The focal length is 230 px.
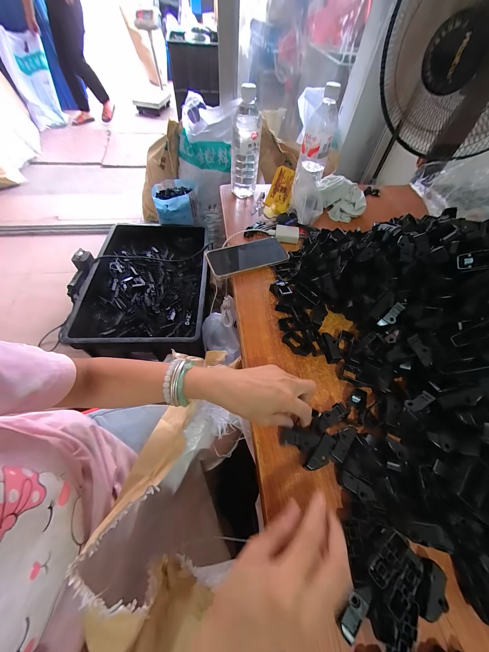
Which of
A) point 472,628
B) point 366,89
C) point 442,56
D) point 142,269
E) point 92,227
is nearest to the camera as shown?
point 472,628

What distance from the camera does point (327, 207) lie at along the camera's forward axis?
1.961 ft

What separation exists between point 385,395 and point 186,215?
3.284 ft

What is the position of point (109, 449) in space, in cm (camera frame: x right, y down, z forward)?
(-21.3, 19.5, 35.9)

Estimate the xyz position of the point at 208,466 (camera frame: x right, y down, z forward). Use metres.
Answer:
(-0.080, 0.315, 0.510)

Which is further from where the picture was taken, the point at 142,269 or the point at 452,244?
the point at 142,269

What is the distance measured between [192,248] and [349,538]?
96.4 centimetres

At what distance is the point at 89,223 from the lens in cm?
146.1

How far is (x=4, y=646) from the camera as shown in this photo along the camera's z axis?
174 mm

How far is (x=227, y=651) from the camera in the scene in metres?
0.175

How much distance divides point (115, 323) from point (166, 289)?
8.37 inches

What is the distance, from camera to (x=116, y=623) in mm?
221

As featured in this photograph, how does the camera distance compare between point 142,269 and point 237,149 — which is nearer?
point 237,149

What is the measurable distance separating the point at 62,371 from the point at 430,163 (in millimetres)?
961

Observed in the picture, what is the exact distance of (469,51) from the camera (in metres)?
0.443

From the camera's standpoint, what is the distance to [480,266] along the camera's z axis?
0.963ft

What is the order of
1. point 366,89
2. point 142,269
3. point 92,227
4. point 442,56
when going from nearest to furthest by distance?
point 442,56
point 142,269
point 366,89
point 92,227

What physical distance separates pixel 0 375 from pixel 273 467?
29.8 cm

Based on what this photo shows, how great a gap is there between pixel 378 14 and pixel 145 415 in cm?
174.8

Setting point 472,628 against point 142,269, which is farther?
point 142,269

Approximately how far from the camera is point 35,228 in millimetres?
1377

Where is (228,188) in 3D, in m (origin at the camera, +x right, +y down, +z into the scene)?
(-0.046, -0.388, 0.644)

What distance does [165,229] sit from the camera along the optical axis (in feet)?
3.342
